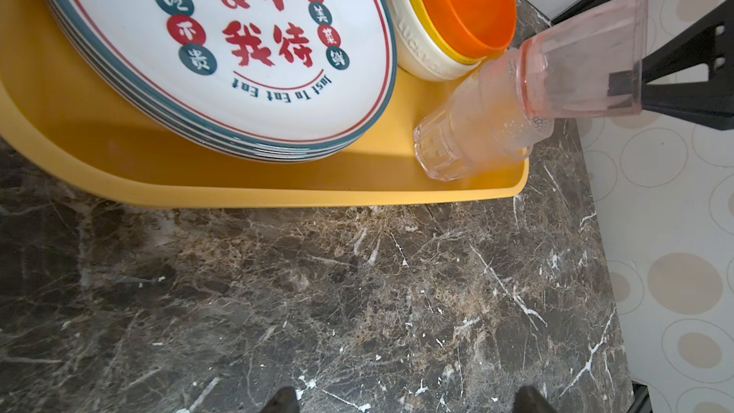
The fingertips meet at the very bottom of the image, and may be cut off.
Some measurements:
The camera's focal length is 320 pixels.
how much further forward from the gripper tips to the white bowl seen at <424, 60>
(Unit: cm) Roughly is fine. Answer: About 25 centimeters, forward only.
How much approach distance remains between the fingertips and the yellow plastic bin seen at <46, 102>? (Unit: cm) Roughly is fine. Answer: It's 10 centimeters.
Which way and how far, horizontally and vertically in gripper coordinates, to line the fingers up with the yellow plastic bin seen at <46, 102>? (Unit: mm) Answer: You'd move 172 millimeters to the left and 70 millimeters up.
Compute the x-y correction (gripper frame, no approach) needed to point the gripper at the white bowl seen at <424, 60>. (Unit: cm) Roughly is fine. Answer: The sideways and vertical offset from the gripper's axis to the white bowl seen at <424, 60> is 2 centimeters to the right and 9 centimeters up.
